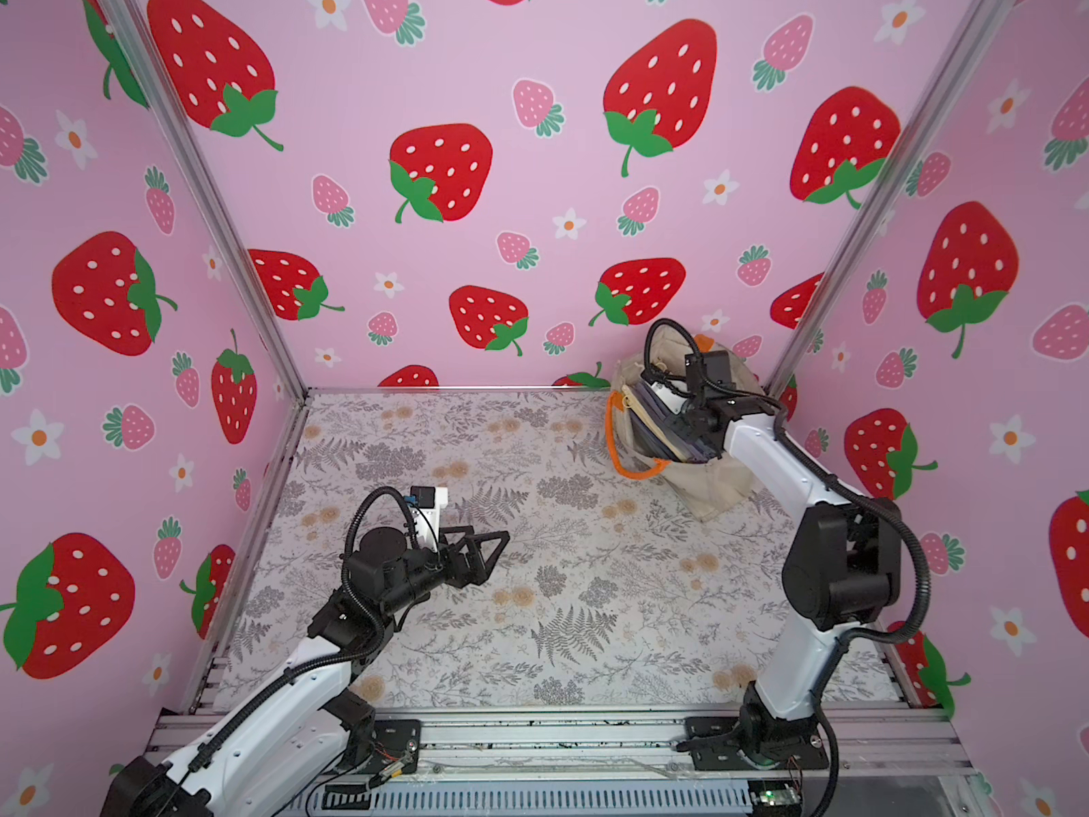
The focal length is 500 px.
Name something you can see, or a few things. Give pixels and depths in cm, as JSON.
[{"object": "aluminium front rail", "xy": [876, 764], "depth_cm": 74.5}]
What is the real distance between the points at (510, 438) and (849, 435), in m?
0.70
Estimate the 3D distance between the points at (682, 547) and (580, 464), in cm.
27.3
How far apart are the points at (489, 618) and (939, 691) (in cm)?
73.0
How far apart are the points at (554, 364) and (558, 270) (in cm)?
25.5
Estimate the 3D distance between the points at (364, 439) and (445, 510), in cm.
27.6
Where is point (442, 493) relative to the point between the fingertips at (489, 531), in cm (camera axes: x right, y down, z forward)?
-6.5, -6.5, -5.9
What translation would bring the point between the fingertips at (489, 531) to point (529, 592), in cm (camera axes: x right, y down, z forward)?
6.6, 13.9, 14.3
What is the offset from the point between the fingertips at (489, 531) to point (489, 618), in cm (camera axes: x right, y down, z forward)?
-0.5, 17.6, 11.4
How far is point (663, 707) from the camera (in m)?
0.80
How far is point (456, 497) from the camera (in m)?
1.05
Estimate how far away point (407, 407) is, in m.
1.21
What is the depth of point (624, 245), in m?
0.99
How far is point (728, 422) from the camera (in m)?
0.66
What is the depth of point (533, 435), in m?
1.16
